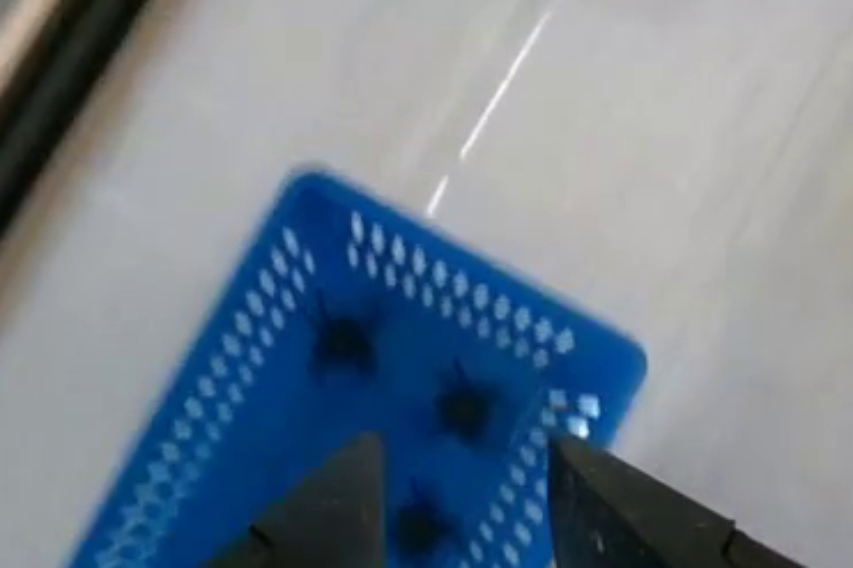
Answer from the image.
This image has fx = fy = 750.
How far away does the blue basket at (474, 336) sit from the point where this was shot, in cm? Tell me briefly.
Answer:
Seen from the camera, the blue basket at (474, 336) lies at a depth of 25.1cm.
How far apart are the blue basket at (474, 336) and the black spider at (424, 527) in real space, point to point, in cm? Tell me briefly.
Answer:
The distance of the blue basket at (474, 336) from the black spider at (424, 527) is about 6.7cm.
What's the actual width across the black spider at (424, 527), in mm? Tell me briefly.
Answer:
Measured across, the black spider at (424, 527) comes to 19mm.
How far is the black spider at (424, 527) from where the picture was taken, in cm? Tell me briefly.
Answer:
The z-distance from the camera to the black spider at (424, 527) is 25.1cm.
